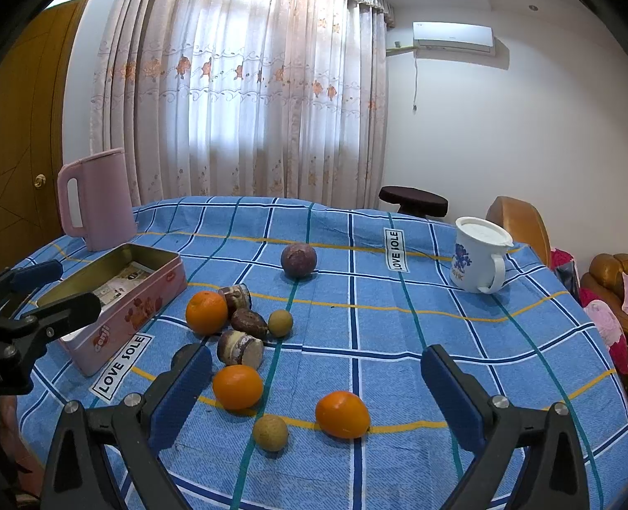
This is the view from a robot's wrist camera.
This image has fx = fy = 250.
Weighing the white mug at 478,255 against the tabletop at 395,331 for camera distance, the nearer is the tabletop.
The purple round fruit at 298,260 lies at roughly 0.34 metres from the camera.
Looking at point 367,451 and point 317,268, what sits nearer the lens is point 367,451.
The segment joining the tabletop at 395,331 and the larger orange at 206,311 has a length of 0.20 metres.
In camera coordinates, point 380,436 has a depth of 0.15 metres.
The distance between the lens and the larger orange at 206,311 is 0.23 metres.
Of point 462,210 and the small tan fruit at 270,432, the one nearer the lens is the small tan fruit at 270,432.
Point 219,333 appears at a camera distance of 0.24 metres.
